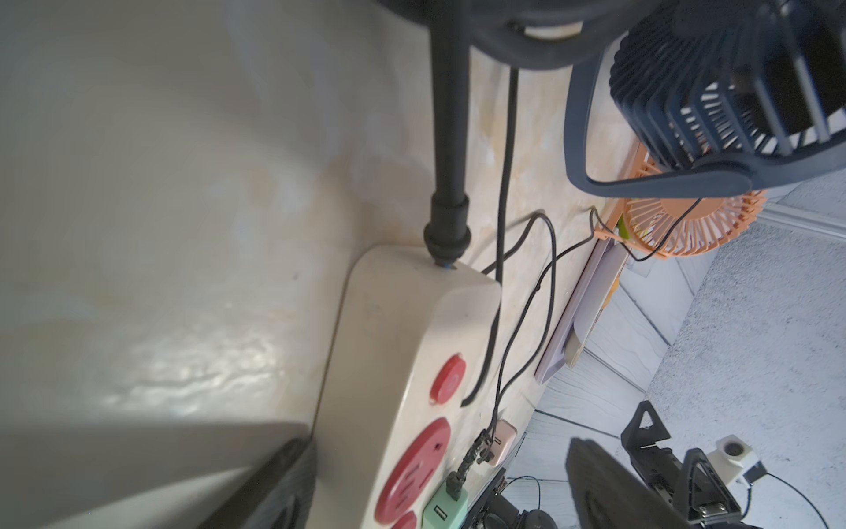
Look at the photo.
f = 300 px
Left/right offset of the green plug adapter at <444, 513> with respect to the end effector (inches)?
0.4 inches right
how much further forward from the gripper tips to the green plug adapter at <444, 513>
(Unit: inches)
approx. 3.0 inches
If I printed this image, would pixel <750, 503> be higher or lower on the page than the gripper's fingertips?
lower
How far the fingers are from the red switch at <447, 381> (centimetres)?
approx. 2.4 centimetres
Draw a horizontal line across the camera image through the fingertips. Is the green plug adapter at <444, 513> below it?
yes
